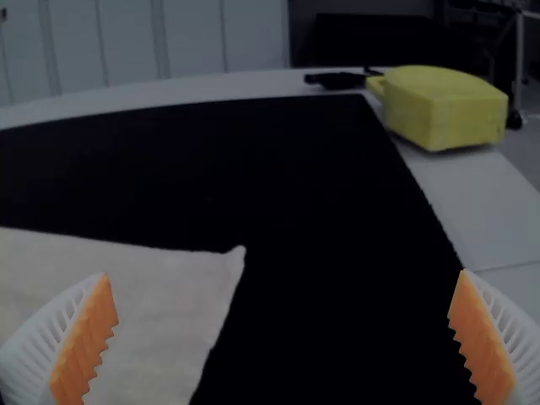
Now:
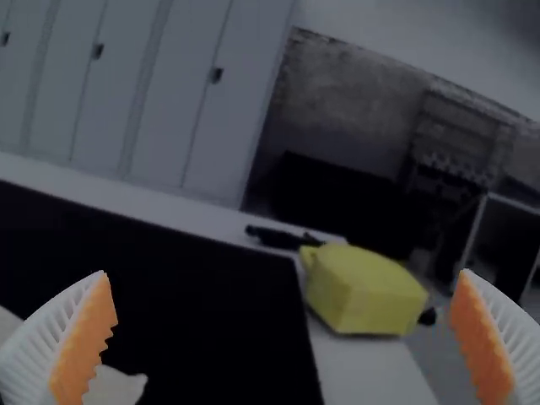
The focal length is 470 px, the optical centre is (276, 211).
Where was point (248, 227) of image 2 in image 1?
[307, 76]
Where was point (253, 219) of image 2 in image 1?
[309, 70]
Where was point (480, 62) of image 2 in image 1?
out of view
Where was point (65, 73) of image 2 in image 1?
[75, 15]
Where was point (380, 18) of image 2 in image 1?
out of view
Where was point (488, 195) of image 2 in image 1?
[523, 14]
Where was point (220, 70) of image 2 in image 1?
out of view
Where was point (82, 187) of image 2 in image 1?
[124, 95]
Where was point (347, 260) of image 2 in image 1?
[417, 76]
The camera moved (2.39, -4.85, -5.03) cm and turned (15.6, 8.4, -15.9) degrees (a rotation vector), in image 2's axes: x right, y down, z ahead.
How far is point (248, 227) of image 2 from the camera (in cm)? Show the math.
Match in image 1: (307, 76)
Lens distortion: too large to triangulate
Depth by eye ≈ 99.7 cm
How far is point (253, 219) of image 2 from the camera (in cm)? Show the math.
Match in image 1: (309, 70)
Lens distortion: too large to triangulate
Depth by eye ≈ 117.4 cm
